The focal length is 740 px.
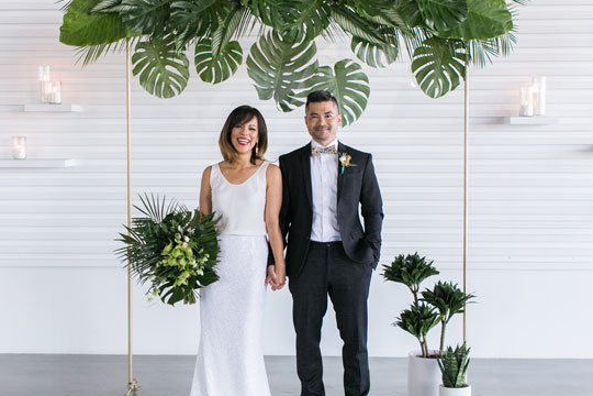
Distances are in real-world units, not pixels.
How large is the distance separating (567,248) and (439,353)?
1569 mm

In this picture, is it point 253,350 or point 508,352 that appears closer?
point 253,350

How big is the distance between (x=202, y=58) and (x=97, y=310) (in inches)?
78.9

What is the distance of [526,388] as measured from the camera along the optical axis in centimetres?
456

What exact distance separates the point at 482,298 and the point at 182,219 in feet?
8.34

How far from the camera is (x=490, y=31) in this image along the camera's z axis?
4.03 meters

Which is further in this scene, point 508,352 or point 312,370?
point 508,352

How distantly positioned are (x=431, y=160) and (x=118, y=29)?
7.51 feet

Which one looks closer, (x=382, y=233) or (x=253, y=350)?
(x=253, y=350)

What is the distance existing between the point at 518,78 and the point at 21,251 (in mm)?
3683

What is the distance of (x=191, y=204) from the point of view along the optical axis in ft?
17.0

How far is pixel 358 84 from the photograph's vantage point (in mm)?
4695

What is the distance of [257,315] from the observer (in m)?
3.75

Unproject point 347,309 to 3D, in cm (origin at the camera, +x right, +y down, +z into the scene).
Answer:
(26, 56, 375)

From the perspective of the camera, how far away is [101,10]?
4082 millimetres

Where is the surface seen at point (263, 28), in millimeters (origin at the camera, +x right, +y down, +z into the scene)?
(-215, -1085, 4737)

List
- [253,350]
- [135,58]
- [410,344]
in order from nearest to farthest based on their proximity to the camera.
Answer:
[253,350], [135,58], [410,344]

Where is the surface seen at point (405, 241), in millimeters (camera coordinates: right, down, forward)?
(761, 302, 5197)

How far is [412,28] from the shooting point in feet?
13.6

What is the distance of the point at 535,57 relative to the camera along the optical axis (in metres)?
5.10

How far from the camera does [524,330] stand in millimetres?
5269

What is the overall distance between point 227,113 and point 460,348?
2.19 meters

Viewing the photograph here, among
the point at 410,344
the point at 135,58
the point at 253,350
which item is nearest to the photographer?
the point at 253,350
